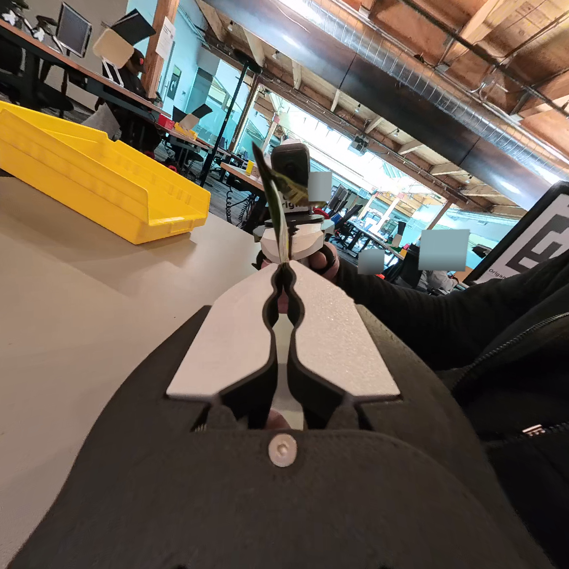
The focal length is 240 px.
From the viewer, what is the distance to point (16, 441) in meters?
0.15

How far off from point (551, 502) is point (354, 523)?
0.23 m

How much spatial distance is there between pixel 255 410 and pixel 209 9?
25.315 feet

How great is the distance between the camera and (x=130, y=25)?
185.1cm

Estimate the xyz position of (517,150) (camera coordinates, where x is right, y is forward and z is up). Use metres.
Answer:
(3.160, 3.241, 1.821)

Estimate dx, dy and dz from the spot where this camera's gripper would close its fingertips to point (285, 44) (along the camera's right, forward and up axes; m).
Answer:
(0.015, 3.329, 3.482)

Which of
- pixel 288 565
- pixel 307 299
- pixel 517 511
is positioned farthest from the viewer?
pixel 517 511

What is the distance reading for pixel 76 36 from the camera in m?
2.28

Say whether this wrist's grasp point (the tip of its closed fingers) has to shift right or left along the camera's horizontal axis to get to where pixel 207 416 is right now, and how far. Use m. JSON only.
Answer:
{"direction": "left", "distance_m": 0.019}

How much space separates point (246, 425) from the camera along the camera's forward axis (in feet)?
0.77

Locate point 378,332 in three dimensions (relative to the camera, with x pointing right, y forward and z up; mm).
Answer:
(32, 82, -17)

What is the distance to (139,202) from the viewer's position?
1.219ft

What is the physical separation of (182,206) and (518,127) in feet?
15.26

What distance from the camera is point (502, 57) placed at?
2981mm

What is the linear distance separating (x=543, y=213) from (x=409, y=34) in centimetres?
416.6

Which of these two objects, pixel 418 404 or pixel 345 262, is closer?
pixel 418 404

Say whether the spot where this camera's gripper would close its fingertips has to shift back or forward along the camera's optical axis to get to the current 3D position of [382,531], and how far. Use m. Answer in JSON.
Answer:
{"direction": "back", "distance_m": 0.104}

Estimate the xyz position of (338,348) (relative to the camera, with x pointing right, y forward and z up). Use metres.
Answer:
(0.017, 0.076, -0.020)

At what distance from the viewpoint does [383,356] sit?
0.07 metres

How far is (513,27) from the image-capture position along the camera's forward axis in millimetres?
2609

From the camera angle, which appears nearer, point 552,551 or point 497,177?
point 552,551

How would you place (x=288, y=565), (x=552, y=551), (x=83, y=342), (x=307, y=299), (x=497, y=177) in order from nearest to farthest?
(x=288, y=565)
(x=307, y=299)
(x=552, y=551)
(x=83, y=342)
(x=497, y=177)

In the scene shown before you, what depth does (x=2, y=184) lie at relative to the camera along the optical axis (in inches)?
14.67

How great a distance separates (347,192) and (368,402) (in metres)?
3.75

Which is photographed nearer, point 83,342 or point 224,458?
point 224,458

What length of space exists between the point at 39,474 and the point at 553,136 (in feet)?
18.38

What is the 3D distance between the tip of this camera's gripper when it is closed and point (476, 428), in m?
0.26
